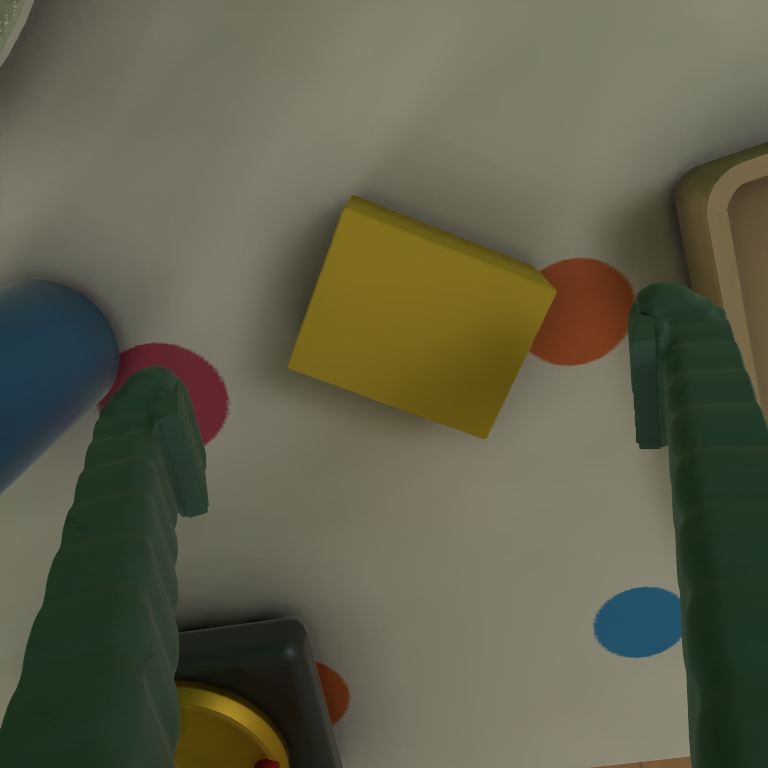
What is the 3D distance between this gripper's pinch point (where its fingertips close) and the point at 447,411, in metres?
0.066

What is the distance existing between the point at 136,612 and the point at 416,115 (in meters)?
0.247

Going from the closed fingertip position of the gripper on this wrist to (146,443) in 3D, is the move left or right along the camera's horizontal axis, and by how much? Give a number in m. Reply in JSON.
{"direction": "left", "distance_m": 0.071}

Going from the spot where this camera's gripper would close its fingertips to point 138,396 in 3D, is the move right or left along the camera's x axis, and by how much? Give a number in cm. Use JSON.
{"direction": "left", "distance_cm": 8.3}

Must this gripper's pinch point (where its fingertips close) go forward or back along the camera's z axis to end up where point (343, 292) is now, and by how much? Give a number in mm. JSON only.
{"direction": "forward", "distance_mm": 45}

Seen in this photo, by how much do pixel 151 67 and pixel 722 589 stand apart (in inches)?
11.66

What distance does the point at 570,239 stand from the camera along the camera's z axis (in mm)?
319

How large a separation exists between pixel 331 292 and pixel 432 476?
5.00 inches

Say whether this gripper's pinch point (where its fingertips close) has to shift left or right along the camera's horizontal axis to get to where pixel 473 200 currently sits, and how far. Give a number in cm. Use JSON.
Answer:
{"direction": "right", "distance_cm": 3.2}

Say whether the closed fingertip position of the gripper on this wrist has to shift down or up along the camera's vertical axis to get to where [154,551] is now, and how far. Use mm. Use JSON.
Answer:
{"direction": "down", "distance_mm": 35}

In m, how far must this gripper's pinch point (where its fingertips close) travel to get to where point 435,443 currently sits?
0.127

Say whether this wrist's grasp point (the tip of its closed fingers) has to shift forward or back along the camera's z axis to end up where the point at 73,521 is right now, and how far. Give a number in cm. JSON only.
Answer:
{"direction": "back", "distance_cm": 8.7}

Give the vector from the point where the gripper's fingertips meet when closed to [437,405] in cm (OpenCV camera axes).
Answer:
(1.4, 0.9, 6.1)

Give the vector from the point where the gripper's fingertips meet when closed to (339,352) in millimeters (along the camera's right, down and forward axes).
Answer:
(-26, -13, 54)

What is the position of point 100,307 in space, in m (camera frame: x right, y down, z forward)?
(-0.135, -0.036, 0.334)

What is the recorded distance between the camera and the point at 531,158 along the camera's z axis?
30.7 cm

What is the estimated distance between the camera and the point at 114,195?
0.316 m

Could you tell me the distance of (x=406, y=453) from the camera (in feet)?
1.175

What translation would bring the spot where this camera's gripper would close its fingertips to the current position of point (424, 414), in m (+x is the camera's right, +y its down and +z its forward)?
(0.009, 0.013, 0.063)

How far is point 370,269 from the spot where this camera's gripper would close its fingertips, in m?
0.062
